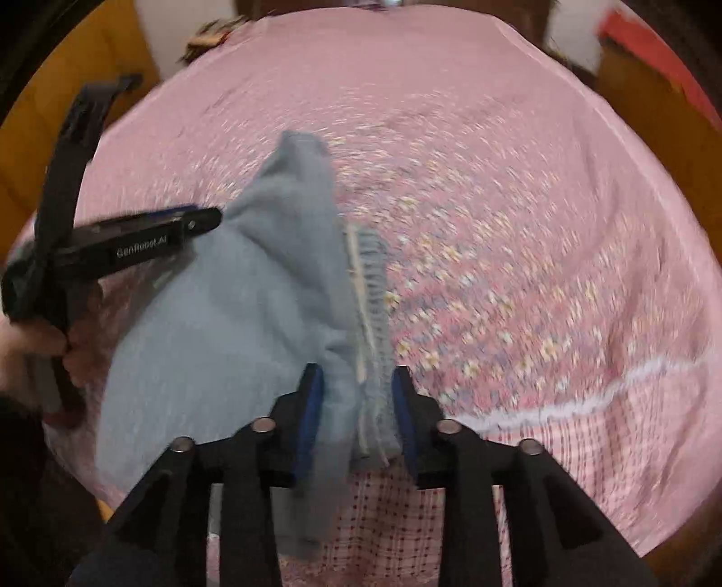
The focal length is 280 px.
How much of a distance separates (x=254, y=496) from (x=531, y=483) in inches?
2.86

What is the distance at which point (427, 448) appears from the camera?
75 mm

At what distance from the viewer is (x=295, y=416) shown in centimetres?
8.9

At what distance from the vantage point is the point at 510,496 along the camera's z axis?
0.06 m

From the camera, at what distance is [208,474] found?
2.50 inches

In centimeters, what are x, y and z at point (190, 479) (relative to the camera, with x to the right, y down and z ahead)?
(-4.7, 4.9, 5.5)

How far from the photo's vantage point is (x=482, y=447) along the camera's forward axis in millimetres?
70

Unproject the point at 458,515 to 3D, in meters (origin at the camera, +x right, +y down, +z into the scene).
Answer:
(0.023, 0.049, 0.048)

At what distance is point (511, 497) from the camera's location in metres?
0.06

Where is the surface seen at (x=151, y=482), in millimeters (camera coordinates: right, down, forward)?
(-59, 51, 50)

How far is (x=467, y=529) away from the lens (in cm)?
4.3

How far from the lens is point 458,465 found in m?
0.06

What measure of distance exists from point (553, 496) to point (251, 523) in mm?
78

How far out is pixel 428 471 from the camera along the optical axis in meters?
0.07
